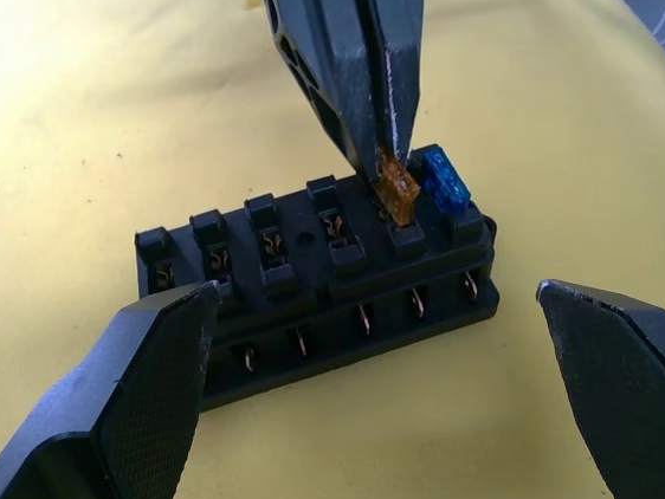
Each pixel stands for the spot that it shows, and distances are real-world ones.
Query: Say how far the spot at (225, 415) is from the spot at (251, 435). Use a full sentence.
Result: The distance separating the spot at (225, 415) and the spot at (251, 435) is roughly 1.0 centimeters.
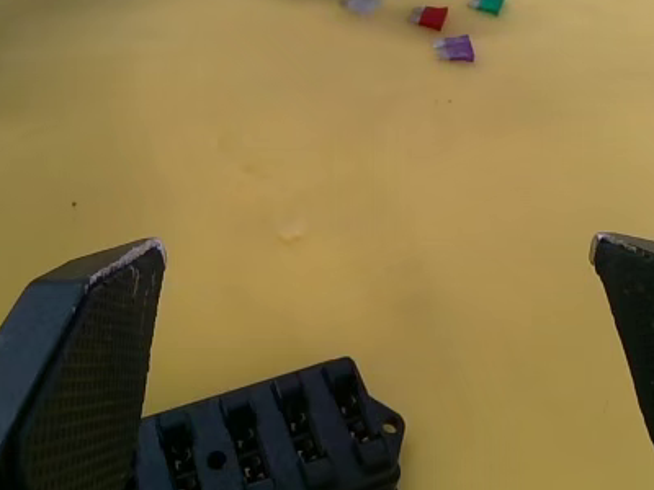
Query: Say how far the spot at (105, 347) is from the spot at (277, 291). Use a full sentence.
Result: The distance separating the spot at (105, 347) and the spot at (277, 291) is roughly 15.7 centimeters.
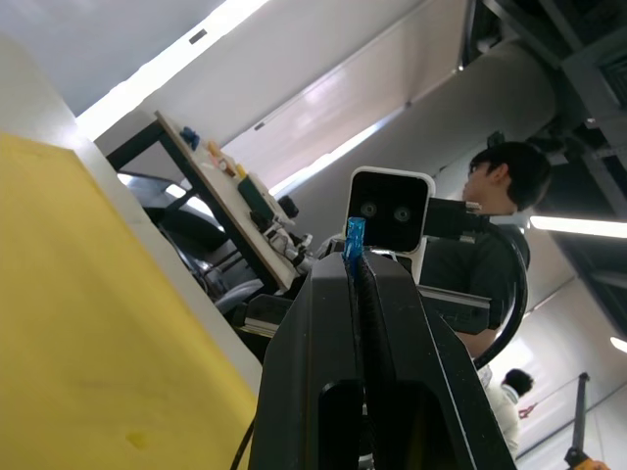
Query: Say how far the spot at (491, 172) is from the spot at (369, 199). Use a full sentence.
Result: The distance separating the spot at (491, 172) and the spot at (369, 199) is roughly 112.6 centimeters.
